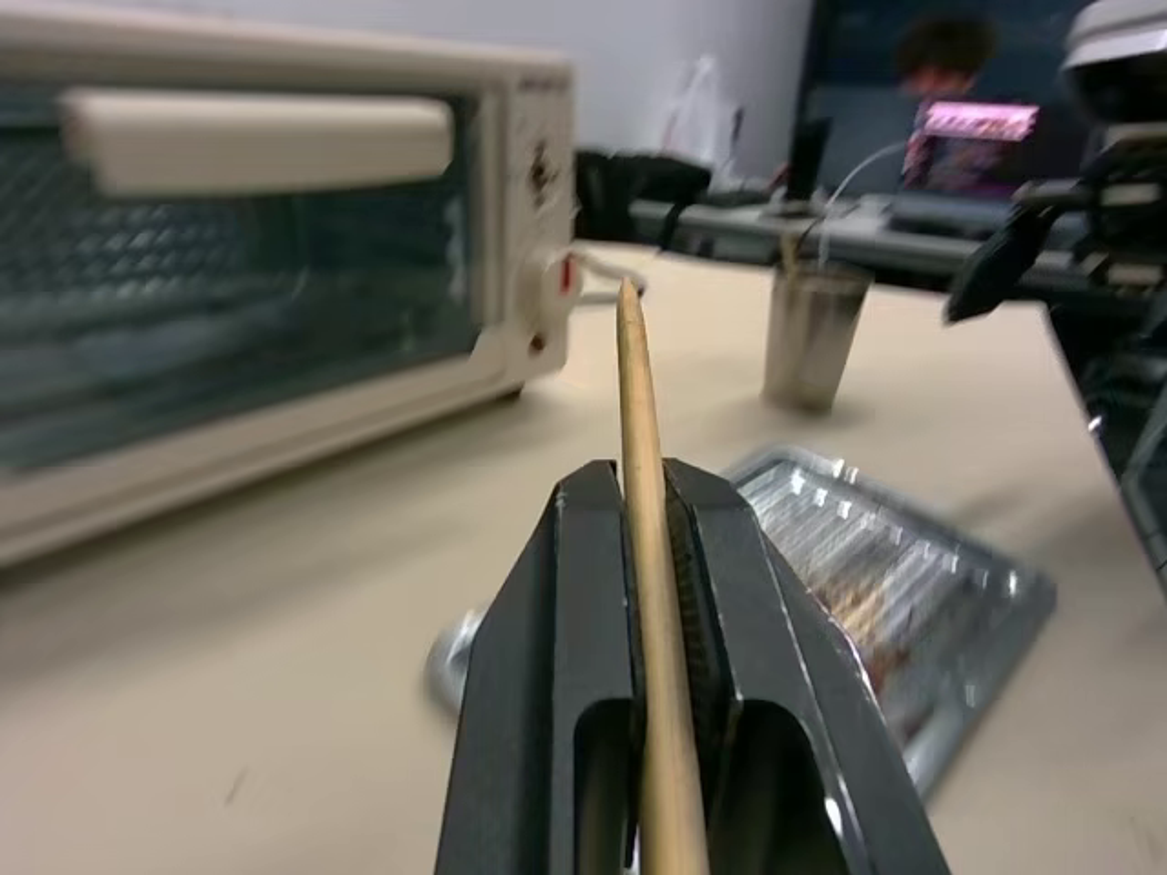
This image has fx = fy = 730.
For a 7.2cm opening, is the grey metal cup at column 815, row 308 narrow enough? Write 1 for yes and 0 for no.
1

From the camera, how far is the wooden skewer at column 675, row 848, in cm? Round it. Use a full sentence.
The wooden skewer at column 675, row 848 sits 6cm from the camera.

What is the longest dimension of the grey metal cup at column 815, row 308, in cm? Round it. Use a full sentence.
The real-world length of the grey metal cup at column 815, row 308 comes to approximately 9cm.

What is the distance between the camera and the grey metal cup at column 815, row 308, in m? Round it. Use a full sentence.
From where the picture was taken, the grey metal cup at column 815, row 308 is about 0.44m away.

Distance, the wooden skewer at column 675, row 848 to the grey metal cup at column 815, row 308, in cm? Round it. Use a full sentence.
The segment joining the wooden skewer at column 675, row 848 and the grey metal cup at column 815, row 308 has a length of 42cm.

